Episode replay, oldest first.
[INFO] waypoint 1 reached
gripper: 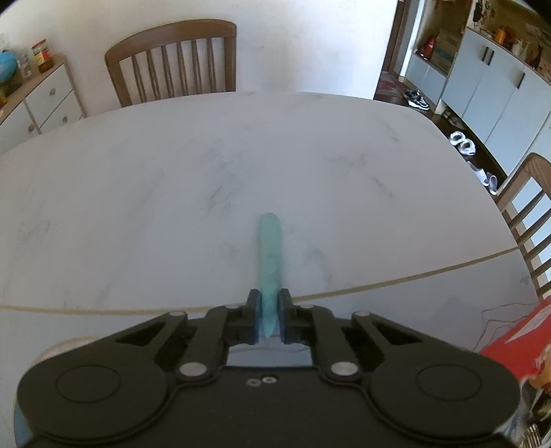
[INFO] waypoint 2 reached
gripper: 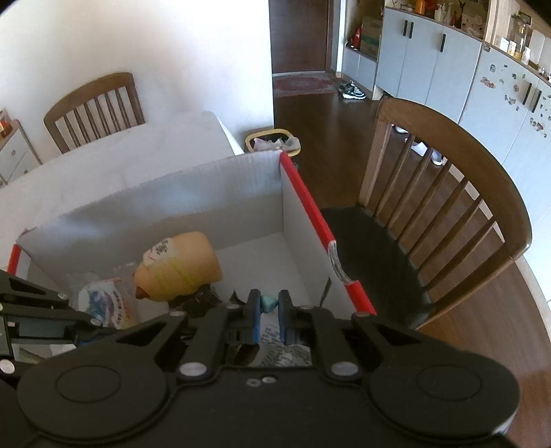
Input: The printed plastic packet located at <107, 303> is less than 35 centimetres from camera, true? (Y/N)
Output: Y.
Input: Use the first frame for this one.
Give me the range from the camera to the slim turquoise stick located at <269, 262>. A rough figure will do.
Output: 18 centimetres.
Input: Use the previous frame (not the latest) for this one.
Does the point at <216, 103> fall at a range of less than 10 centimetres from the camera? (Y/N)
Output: N.
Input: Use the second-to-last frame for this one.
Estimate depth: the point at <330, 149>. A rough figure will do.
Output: 25 centimetres.
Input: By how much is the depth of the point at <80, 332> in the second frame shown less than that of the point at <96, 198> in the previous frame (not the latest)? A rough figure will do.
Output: 11 centimetres.
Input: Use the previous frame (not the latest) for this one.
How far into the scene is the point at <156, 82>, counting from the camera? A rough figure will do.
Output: 72 centimetres.
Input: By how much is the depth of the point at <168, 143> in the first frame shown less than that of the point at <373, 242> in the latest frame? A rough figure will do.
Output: 39 centimetres.
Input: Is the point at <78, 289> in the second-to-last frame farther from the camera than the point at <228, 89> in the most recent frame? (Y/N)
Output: N.
